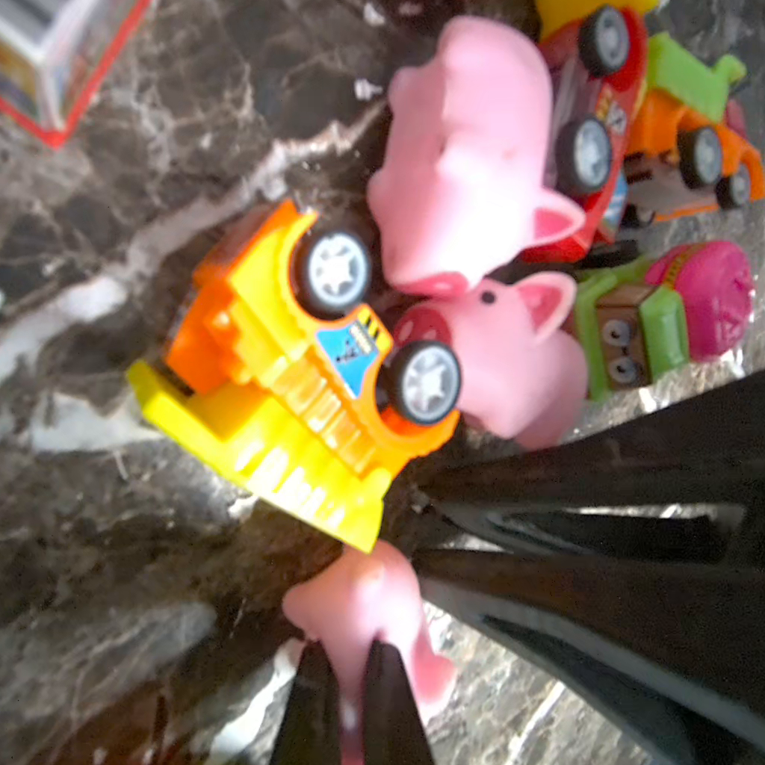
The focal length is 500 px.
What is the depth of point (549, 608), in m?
0.087
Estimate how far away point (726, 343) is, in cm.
12.1
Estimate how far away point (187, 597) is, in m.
0.096
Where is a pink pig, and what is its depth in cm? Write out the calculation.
Pixel: (462, 202)
Edge pixels: (370, 177), (549, 133)
Apparent span = √((549 − 370)² + (177 − 133)²) = 184 px
Actual span ≈ 3.2 cm
Distance from the camera = focal length × actual span / apparent span = 500 × 3.2 / 184 = 8.7 cm
